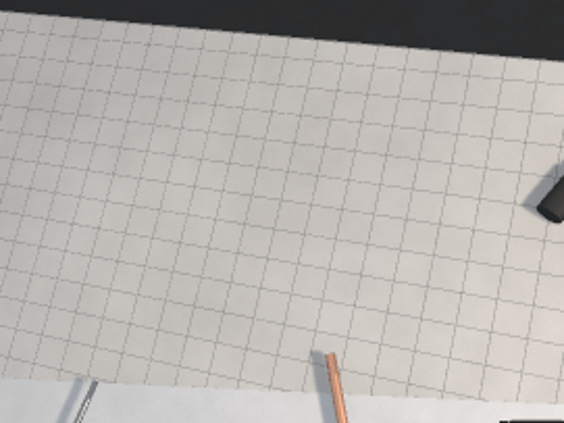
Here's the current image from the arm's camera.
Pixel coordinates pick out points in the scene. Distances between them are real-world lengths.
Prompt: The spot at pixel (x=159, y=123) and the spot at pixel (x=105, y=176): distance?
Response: About 4.2 cm apart.

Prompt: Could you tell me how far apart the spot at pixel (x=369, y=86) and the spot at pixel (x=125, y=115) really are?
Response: Around 13.6 cm.

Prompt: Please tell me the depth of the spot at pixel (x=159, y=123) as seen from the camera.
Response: Around 43.6 cm.

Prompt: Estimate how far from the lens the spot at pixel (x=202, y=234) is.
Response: The camera is 41.2 cm from the spot at pixel (x=202, y=234).

